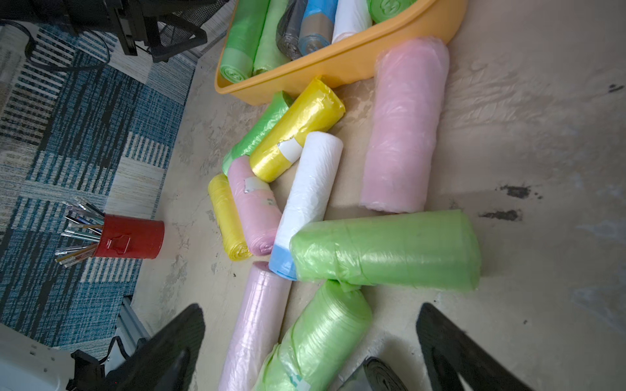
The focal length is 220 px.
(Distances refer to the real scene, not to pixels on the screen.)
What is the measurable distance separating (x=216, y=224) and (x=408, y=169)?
34.6 centimetres

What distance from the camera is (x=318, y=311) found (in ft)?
0.593

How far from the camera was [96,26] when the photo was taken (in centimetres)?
23.6

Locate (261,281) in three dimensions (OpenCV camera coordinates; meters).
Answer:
(-0.050, 0.086, 0.232)

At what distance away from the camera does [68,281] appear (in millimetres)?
553

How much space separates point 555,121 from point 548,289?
0.351 feet

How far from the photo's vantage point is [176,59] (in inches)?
28.24

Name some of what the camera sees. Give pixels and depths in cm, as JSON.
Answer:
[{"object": "short light green roll", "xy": [386, 250], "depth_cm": 15.7}, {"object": "longer light green roll", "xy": [322, 338], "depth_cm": 17.4}]

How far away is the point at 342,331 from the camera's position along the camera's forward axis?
172 millimetres

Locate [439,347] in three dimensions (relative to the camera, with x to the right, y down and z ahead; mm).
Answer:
(48, 52, 80)

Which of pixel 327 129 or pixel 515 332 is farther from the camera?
pixel 327 129

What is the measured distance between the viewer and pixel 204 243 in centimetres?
41.3

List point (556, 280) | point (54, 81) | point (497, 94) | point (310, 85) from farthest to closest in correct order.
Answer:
point (54, 81) → point (310, 85) → point (497, 94) → point (556, 280)

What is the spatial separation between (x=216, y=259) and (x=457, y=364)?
374mm

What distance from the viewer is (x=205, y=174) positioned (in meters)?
0.477

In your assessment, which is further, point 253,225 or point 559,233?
point 253,225

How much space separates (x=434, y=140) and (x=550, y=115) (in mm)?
74

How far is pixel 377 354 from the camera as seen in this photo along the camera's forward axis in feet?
0.613
